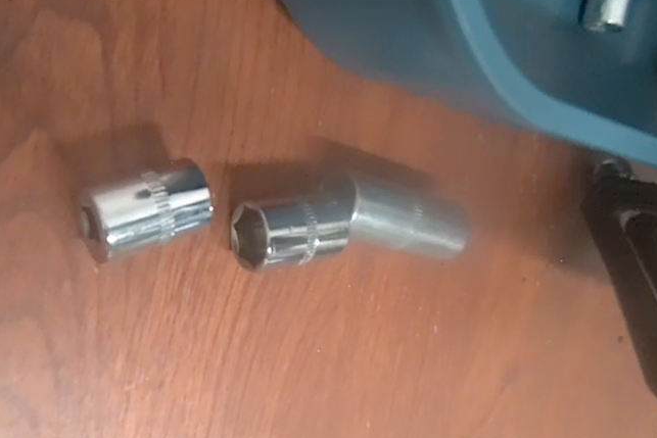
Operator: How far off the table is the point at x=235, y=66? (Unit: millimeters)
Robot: 0 millimeters
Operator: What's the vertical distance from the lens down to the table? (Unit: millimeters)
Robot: 144 millimeters
